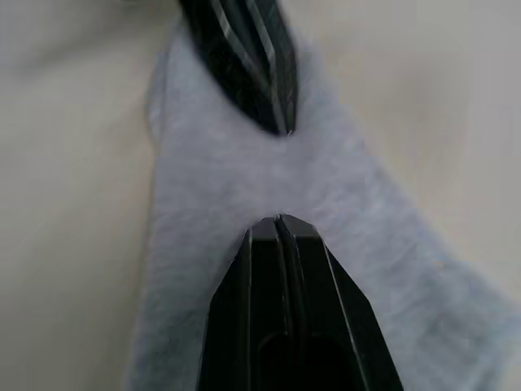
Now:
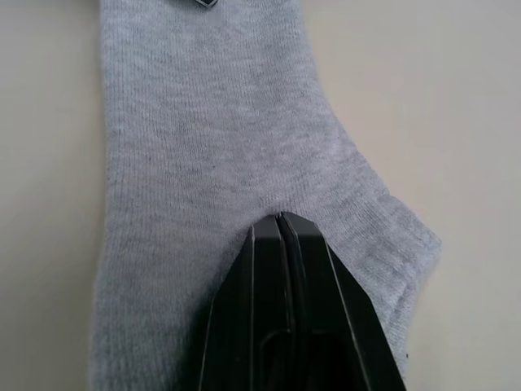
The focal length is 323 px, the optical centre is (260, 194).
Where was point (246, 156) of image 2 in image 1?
hidden
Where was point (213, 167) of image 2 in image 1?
hidden
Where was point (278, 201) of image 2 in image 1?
hidden
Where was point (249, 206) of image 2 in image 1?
hidden
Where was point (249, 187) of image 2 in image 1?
hidden
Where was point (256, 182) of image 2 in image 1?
hidden
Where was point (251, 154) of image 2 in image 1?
hidden
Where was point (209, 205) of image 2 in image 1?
hidden
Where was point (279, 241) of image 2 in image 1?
on the gripper
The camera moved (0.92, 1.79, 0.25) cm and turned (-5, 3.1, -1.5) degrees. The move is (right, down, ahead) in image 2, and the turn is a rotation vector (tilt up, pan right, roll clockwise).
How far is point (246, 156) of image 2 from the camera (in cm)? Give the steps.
Match in image 1: hidden, so can't triangulate
Depth ≈ 10.1 cm
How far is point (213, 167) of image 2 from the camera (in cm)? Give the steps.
Match in image 1: hidden, so can't triangulate
Depth ≈ 9.6 cm
